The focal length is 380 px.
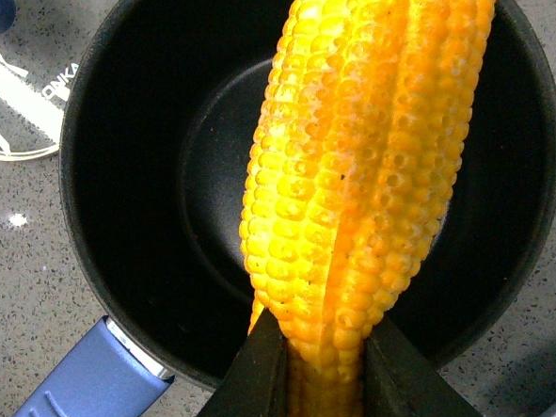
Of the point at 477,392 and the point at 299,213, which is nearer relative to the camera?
the point at 299,213

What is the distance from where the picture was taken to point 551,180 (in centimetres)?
11.2

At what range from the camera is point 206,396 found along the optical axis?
0.703ft

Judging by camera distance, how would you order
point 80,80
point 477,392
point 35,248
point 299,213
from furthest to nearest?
point 35,248 → point 477,392 → point 80,80 → point 299,213

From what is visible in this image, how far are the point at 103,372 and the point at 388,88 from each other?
138 mm

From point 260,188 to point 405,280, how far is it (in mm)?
38

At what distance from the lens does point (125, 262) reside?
152 mm

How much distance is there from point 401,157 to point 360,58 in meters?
0.02

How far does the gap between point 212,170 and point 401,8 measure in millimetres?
151

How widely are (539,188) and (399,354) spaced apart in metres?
0.08

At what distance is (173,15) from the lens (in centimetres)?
15.3

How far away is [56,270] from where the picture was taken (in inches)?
9.26

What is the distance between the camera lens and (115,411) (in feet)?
0.45

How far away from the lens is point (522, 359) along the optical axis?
183mm

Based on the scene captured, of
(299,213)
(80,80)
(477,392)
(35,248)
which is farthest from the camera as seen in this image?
(35,248)

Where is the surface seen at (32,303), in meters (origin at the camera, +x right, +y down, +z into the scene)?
(-0.158, 0.061, 0.238)

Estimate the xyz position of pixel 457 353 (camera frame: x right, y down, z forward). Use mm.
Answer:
(55, 44, 113)

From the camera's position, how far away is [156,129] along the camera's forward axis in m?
0.19

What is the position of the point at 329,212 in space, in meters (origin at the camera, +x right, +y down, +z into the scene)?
(0.011, 0.001, 0.077)

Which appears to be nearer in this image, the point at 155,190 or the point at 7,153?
the point at 155,190

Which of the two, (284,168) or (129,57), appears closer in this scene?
(284,168)

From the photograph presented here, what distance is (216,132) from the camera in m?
0.21

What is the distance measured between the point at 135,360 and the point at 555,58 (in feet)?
0.79
